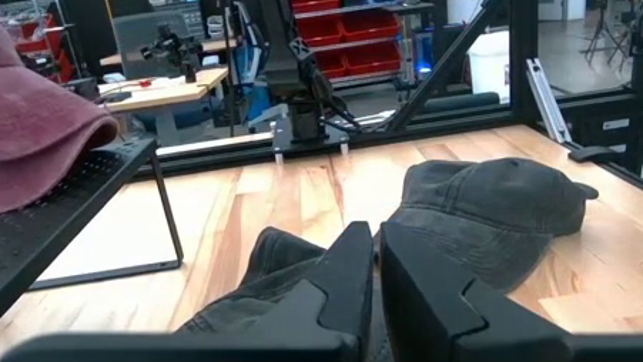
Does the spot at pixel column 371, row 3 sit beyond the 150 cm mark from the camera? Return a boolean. true
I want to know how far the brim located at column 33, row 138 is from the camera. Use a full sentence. Measured from the camera, the brim located at column 33, row 138 is 31.9 cm away.
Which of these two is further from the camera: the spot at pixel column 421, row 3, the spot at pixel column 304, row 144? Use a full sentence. Looking at the spot at pixel column 421, row 3 and the spot at pixel column 304, row 144, the one further back is the spot at pixel column 421, row 3.
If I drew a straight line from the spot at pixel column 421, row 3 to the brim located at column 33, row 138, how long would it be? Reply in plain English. Straight-line distance, the spot at pixel column 421, row 3 to the brim located at column 33, row 138: 386.6 cm.
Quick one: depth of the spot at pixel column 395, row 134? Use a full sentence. Measured from the camera, the spot at pixel column 395, row 134 is 77.5 cm away.
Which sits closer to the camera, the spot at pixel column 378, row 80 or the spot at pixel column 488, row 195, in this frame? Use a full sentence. Of the spot at pixel column 378, row 80 and the spot at pixel column 488, row 195, the lower depth value goes to the spot at pixel column 488, row 195.
